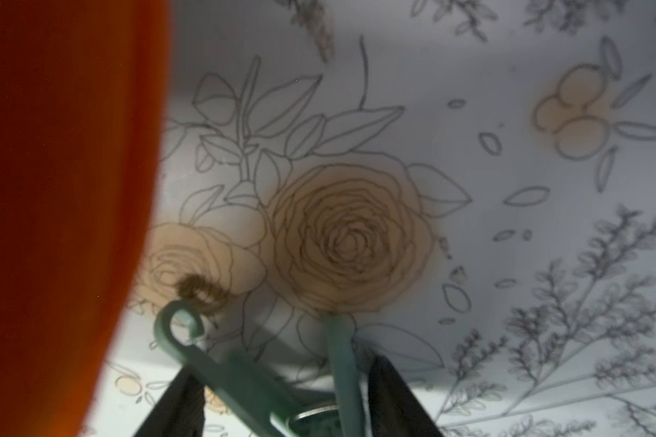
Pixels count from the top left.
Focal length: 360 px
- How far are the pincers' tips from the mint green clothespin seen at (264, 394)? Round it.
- approx. 1 cm
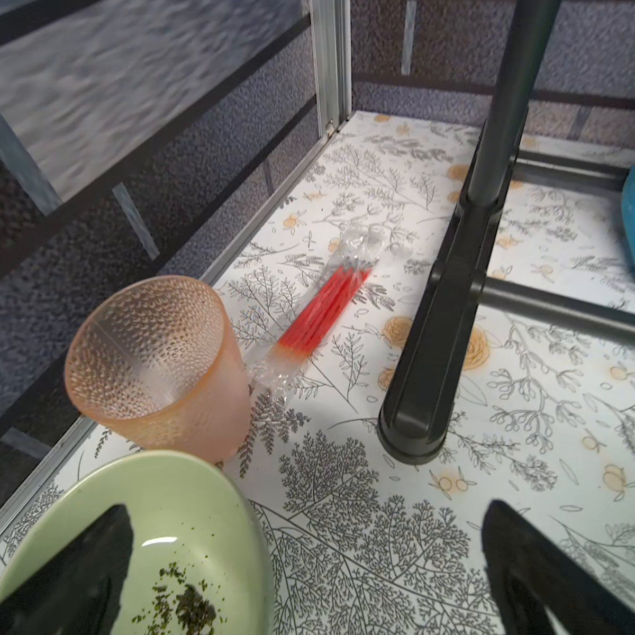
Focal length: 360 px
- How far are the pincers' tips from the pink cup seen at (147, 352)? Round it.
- approx. 15 cm
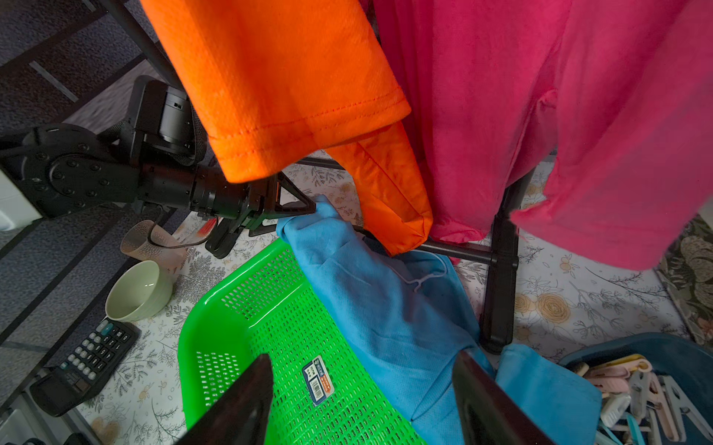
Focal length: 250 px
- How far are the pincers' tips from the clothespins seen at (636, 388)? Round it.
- approx. 37 cm
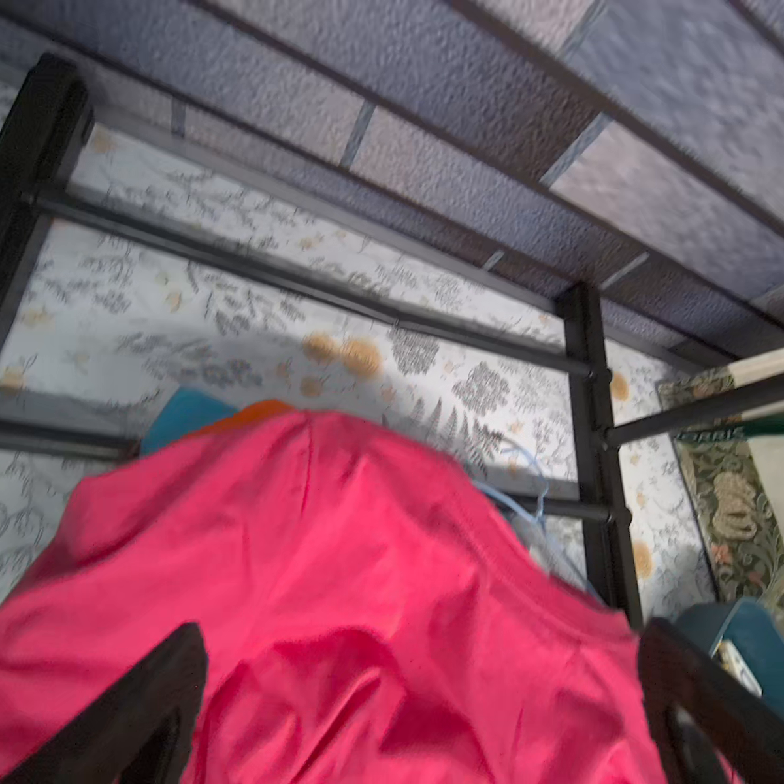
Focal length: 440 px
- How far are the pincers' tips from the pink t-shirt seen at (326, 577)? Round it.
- approx. 18 cm
